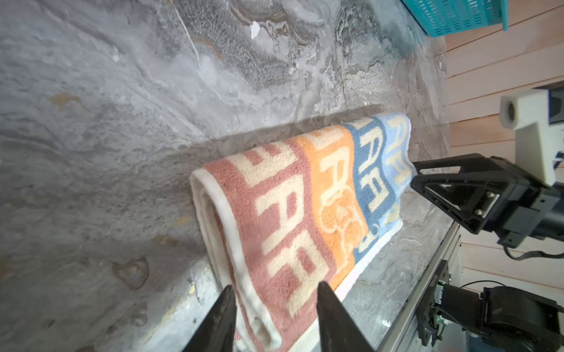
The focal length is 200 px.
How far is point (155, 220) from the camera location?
0.100m

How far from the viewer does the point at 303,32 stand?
16.9cm

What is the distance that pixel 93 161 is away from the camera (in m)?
0.085

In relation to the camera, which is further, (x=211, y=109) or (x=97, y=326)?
(x=211, y=109)

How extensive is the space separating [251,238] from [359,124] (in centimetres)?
14.2

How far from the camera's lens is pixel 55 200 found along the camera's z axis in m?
0.078

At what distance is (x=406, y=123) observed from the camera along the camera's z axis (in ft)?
0.781

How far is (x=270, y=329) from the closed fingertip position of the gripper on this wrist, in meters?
0.037

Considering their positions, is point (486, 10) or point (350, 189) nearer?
point (350, 189)

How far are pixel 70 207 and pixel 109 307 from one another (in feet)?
0.146

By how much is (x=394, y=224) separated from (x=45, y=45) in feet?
1.019

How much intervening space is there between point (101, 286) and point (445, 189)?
0.339 m

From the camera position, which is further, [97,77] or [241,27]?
[241,27]

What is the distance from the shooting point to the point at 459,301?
14.60 inches

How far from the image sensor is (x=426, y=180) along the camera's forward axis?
0.763ft

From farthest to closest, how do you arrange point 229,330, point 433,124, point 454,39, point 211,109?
1. point 454,39
2. point 433,124
3. point 211,109
4. point 229,330

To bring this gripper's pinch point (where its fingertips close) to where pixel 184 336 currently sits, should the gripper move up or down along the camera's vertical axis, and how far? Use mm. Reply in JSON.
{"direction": "down", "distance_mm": 29}

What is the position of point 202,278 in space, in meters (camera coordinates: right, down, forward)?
(-0.043, 0.053, 0.114)

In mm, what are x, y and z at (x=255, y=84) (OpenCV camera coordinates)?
(-15, -63, 138)

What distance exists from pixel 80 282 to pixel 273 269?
90 millimetres

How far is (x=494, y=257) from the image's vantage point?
1.872 feet

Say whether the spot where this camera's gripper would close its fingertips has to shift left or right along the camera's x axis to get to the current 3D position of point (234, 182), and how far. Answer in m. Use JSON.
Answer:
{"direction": "left", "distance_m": 0.021}

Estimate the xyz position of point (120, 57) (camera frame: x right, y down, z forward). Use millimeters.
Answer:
(-72, -54, 91)

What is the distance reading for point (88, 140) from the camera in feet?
0.277

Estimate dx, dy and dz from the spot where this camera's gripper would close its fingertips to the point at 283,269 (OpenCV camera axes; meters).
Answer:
(0.005, 0.002, 0.033)

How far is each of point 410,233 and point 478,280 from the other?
52.5 cm

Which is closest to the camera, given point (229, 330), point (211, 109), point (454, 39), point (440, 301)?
point (229, 330)
